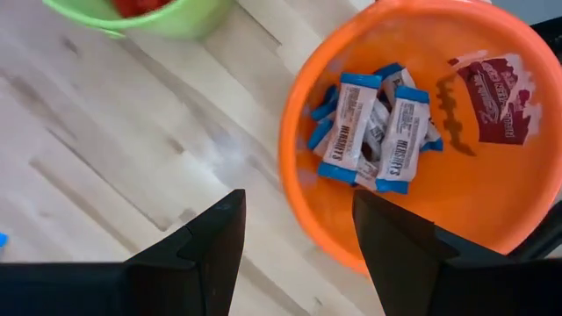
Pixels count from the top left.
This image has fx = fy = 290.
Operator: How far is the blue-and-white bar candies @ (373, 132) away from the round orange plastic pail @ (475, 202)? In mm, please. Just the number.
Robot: 94
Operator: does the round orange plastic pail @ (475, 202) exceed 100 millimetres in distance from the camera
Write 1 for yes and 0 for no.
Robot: 1
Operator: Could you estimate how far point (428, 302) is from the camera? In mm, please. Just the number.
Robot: 65
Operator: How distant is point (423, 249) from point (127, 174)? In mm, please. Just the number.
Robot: 308
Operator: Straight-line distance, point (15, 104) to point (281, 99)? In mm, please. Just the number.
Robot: 276
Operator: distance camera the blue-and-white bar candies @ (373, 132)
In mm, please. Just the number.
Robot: 255
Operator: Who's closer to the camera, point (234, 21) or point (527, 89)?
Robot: point (527, 89)
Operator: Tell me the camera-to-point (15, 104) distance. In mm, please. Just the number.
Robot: 294
